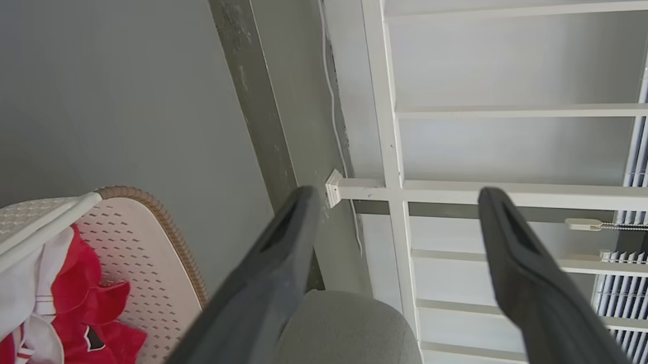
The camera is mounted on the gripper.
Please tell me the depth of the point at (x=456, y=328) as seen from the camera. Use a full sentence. Along the camera's viewing axis, the point at (x=456, y=328) is 123.5 cm out.
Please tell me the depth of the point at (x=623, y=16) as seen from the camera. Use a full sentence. Along the camera's viewing axis, the point at (x=623, y=16) is 77.6 cm out.
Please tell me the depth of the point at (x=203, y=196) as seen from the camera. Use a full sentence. Along the camera's viewing axis, the point at (x=203, y=196) is 69.6 cm out.
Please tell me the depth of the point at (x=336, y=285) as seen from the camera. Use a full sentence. Along the camera's viewing axis, the point at (x=336, y=285) is 107.0 cm out.
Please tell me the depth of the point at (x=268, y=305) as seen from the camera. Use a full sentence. Along the camera's viewing axis, the point at (x=268, y=305) is 7.3 cm out.
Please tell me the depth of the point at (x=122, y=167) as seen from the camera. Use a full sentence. Along the camera's viewing axis, the point at (x=122, y=167) is 55.5 cm out.
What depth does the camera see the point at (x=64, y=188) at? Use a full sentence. The camera depth at the point at (x=64, y=188) is 48.7 cm.
